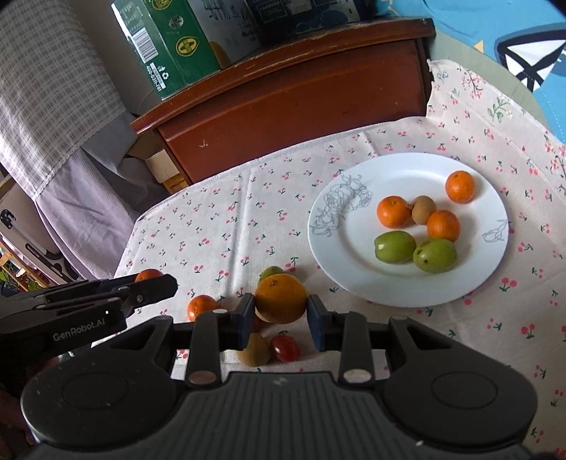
Q: How far is the white plate from where the picture was taken?
A) 836 mm
B) 451 mm
C) 1553 mm
D) 243 mm
A: D) 243 mm
Q: Seen from the camera, which is farther off, the bigger orange or the kiwi?
A) the bigger orange
B) the kiwi
A: B) the kiwi
Q: What gripper opening do I need for the cherry tomato?
A) 21 mm
B) 41 mm
A: A) 21 mm
